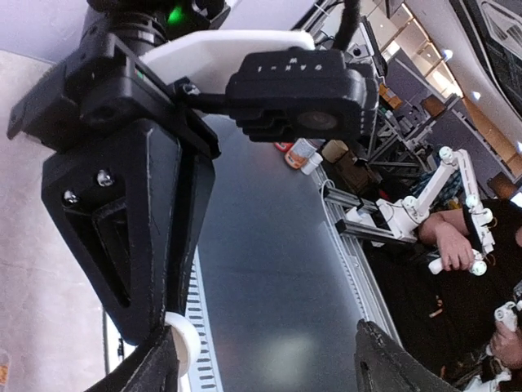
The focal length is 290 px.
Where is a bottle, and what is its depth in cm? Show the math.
Position in the image: (314, 161)
Opposite edges: (303, 173), (320, 155)
Size in pixels = sqrt((320 - 303)**2 + (173 - 155)**2) = 25 px
True size ~ 6.5 cm
Depth = focal length * true size / size in pixels = 290 * 6.5 / 25 = 75.4 cm
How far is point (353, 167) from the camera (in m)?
3.027
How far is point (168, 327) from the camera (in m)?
0.093
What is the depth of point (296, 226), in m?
0.585
